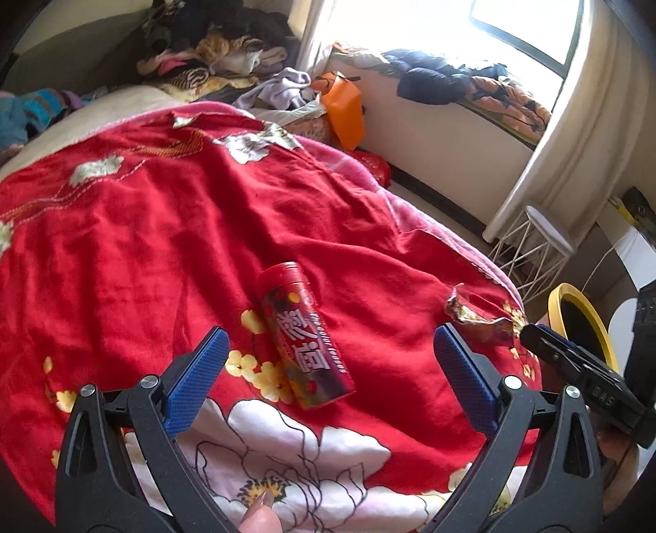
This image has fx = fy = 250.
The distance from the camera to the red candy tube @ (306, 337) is 5.4 in.
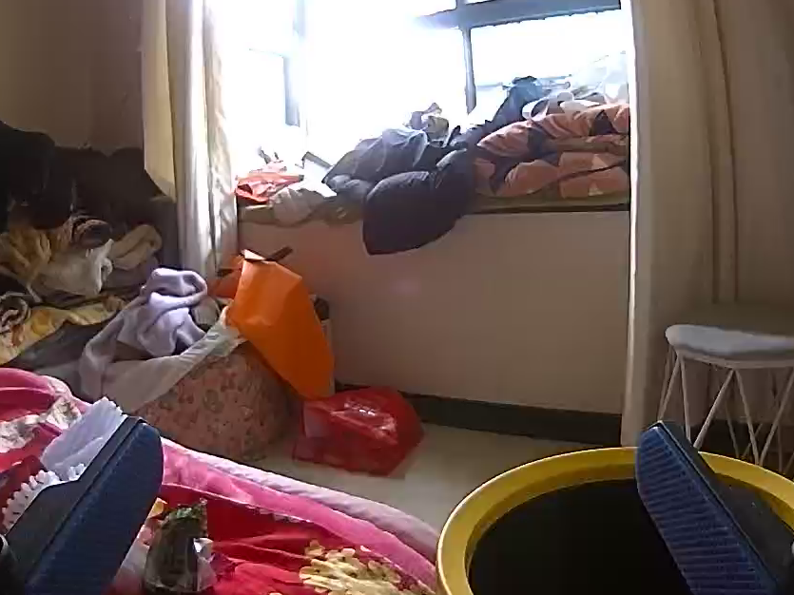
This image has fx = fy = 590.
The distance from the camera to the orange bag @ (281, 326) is 64.8 in.
